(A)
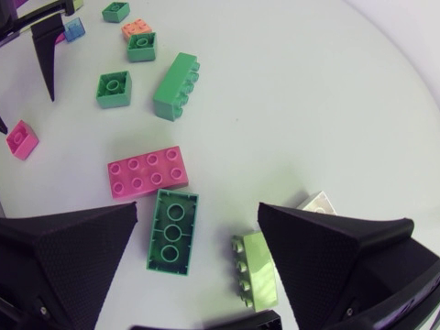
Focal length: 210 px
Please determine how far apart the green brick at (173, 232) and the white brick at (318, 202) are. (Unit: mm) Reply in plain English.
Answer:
Taking depth into account, the green brick at (173, 232) and the white brick at (318, 202) are 124mm apart.
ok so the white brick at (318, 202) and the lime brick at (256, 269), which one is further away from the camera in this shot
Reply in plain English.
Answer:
Between the white brick at (318, 202) and the lime brick at (256, 269), the greater distance from the camera belongs to the white brick.
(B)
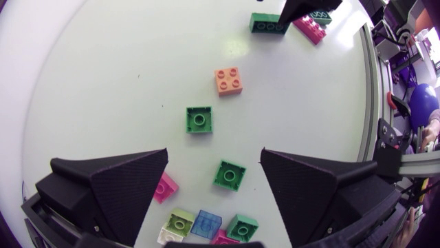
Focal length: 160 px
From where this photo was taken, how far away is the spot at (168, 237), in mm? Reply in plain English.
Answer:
The range from the camera to the spot at (168, 237) is 155mm.
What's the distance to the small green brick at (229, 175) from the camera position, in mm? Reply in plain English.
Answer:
Looking through the camera, the small green brick at (229, 175) is about 180mm away.
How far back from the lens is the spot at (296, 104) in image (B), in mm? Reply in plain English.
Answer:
The spot at (296, 104) in image (B) appears at a camera distance of 203mm.
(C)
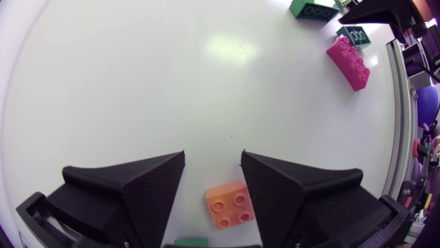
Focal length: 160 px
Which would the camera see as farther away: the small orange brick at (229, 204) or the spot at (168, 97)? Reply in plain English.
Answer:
Between the small orange brick at (229, 204) and the spot at (168, 97), the greater distance from the camera belongs to the spot at (168, 97).
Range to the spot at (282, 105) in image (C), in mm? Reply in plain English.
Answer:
The spot at (282, 105) in image (C) is at a depth of 133mm.
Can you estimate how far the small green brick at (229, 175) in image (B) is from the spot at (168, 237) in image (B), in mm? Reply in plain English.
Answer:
A string stretched from the spot at (168, 237) in image (B) to the small green brick at (229, 175) in image (B) would measure 127mm.
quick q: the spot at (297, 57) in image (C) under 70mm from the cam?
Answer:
No.
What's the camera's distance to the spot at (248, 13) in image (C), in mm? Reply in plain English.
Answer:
The camera is separated from the spot at (248, 13) in image (C) by 138mm.
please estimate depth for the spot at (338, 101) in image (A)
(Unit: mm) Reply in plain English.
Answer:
The range from the camera to the spot at (338, 101) in image (A) is 236mm.
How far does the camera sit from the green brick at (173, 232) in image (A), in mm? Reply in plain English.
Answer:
Looking through the camera, the green brick at (173, 232) in image (A) is about 148mm away.
